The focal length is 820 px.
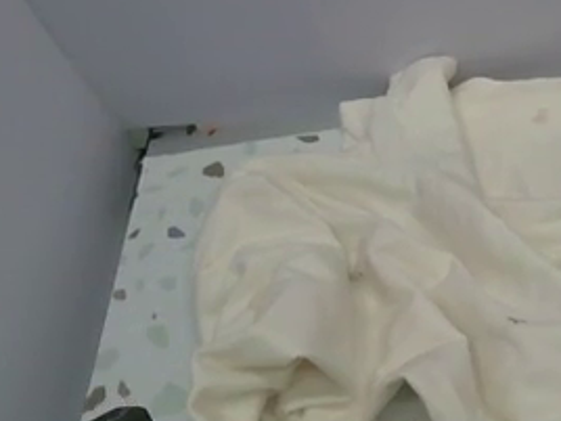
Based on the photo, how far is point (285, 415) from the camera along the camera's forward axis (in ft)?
1.473

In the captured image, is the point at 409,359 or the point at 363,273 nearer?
the point at 409,359

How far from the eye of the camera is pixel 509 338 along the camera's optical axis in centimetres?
41.5

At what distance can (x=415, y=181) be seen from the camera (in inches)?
20.53

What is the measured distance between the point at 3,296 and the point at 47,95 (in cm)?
15.4

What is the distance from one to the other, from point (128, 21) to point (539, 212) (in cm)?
32.1

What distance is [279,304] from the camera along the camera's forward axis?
17.15 inches

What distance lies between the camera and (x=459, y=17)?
0.558 metres

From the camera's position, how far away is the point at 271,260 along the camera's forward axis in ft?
1.618

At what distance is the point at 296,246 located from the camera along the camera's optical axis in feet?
1.632

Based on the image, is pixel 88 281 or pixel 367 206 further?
pixel 88 281

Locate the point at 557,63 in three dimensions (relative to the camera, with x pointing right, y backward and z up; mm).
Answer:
(197, -568, 105)

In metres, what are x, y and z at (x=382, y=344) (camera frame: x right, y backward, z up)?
(0.058, -0.458, -0.076)

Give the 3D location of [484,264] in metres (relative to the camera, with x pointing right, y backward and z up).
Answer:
(0.118, -0.460, -0.031)

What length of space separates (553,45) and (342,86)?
160mm

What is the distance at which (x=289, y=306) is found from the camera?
0.435m

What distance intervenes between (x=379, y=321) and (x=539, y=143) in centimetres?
17.0

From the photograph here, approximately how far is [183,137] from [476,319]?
32.5 cm

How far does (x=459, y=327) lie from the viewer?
0.446 m

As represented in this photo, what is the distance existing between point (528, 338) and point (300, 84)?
0.297 metres

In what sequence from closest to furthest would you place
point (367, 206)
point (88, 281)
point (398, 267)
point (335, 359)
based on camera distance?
point (335, 359) < point (398, 267) < point (367, 206) < point (88, 281)

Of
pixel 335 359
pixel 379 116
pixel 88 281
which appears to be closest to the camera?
pixel 335 359

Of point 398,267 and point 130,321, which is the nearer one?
point 398,267
